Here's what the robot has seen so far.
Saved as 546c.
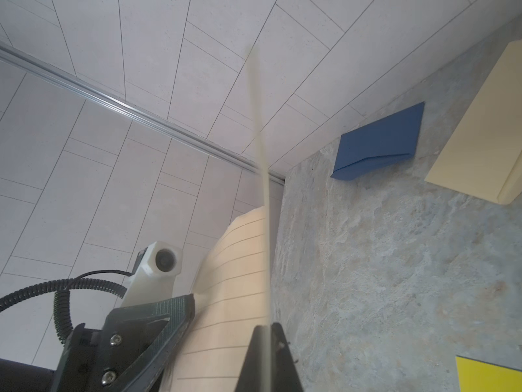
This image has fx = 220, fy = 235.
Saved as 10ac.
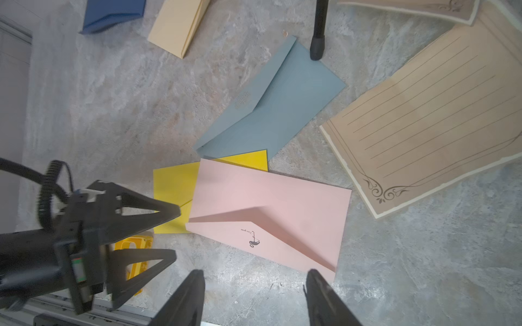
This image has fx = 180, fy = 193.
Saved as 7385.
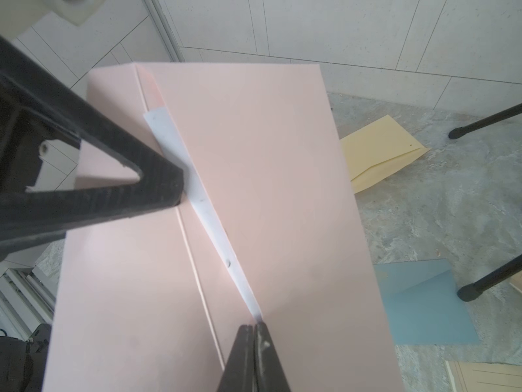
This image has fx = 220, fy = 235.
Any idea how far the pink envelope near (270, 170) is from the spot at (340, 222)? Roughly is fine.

A string stretched from the pink envelope near (270, 170) to the spot at (340, 222) would measure 2 inches.

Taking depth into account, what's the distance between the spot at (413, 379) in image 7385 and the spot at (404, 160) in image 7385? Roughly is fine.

The spot at (404, 160) in image 7385 lies at a distance from the spot at (413, 379) in image 7385 of about 14 inches.

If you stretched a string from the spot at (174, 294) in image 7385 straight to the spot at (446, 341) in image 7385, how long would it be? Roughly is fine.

The distance from the spot at (174, 294) in image 7385 to the spot at (446, 341) in image 7385 is 16 inches.

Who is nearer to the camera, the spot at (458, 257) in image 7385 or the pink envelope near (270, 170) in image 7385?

In the depth comparison of the spot at (458, 257) in image 7385 and the pink envelope near (270, 170) in image 7385, the closer one is the pink envelope near (270, 170) in image 7385.

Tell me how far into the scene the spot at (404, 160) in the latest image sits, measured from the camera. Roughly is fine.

The spot at (404, 160) in the latest image appears at a camera distance of 18 inches.

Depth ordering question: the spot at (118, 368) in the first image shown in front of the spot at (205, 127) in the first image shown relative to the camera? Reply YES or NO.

YES

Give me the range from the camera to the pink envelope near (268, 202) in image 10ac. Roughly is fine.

The distance from the camera to the pink envelope near (268, 202) in image 10ac is 10 inches.

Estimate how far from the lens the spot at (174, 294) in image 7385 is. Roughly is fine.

The spot at (174, 294) in image 7385 appears at a camera distance of 3 inches.

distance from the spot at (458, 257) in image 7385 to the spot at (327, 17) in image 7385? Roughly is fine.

The actual distance between the spot at (458, 257) in image 7385 and the spot at (327, 17) in image 7385 is close to 19 inches.

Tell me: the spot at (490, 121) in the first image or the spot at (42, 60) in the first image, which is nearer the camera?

Between the spot at (490, 121) in the first image and the spot at (42, 60) in the first image, the one more in the foreground is the spot at (490, 121) in the first image.

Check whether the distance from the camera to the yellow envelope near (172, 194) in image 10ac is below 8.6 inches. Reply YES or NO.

NO

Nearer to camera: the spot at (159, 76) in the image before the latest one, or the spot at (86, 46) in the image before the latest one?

The nearer to the camera, of the spot at (159, 76) in the image before the latest one and the spot at (86, 46) in the image before the latest one, is the spot at (159, 76) in the image before the latest one.

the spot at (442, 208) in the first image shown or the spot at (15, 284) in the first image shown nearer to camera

Comparing the spot at (442, 208) in the first image shown with the spot at (15, 284) in the first image shown, the nearer to the camera is the spot at (442, 208) in the first image shown.

